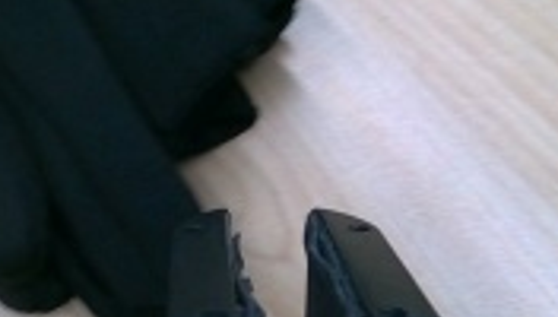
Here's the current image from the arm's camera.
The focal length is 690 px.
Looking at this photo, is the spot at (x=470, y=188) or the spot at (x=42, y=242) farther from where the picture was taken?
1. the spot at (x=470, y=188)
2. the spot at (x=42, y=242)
1
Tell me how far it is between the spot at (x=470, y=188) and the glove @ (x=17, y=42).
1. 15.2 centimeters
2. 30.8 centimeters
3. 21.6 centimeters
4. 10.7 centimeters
4
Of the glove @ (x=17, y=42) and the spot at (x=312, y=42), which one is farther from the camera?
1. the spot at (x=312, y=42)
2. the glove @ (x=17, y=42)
1
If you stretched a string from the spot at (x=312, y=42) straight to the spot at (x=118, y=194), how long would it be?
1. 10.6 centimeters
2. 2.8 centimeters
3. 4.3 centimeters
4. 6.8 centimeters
4
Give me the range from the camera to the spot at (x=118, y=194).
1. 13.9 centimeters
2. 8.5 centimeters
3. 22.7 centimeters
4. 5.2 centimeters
1
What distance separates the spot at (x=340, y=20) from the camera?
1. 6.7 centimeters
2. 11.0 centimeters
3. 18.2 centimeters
3
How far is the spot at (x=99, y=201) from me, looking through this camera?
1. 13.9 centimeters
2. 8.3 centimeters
1
